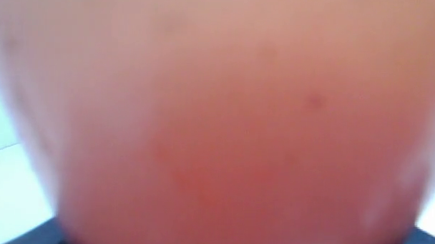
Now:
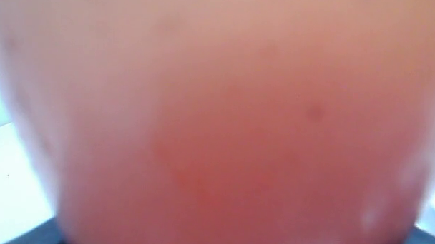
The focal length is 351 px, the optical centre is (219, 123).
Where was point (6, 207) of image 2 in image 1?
out of view
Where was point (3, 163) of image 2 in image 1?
out of view
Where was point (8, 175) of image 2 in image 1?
out of view
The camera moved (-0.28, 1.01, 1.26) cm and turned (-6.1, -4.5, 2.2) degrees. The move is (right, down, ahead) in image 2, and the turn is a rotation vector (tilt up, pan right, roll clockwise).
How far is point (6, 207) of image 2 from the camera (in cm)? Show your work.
Match in image 1: out of view, so can't triangulate
Estimated depth: about 38.4 cm
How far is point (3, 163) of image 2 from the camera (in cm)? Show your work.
Match in image 1: out of view, so can't triangulate
Estimated depth: about 44.6 cm
